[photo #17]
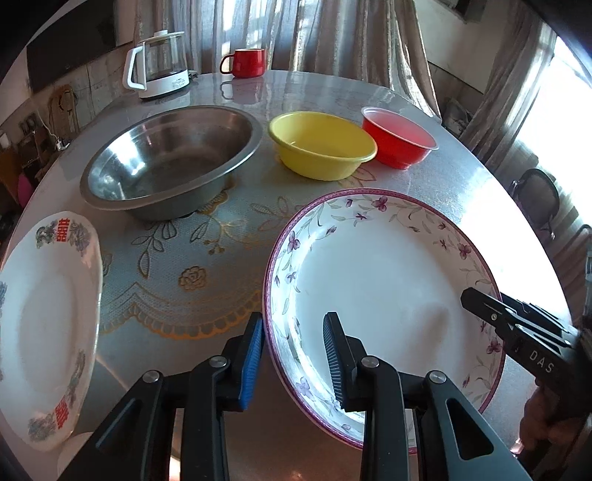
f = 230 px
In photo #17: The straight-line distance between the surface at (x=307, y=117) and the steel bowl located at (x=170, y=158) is 16.4 centimeters.
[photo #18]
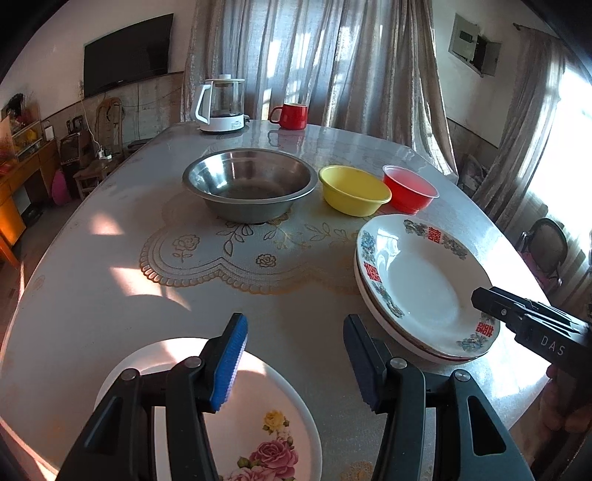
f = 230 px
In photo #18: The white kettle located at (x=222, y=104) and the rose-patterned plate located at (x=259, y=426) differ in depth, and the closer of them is the rose-patterned plate.
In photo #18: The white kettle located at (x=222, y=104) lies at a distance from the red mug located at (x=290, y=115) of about 21.8 centimeters.
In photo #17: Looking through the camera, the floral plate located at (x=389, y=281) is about 16.6 centimeters away.
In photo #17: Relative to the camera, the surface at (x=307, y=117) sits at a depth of 23.6 centimeters.
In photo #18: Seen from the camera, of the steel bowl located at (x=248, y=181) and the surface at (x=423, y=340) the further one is the steel bowl located at (x=248, y=181).
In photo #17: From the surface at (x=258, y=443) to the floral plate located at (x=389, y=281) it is 14.6 centimeters.
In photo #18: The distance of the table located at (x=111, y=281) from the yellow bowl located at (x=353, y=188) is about 37.4 centimeters.
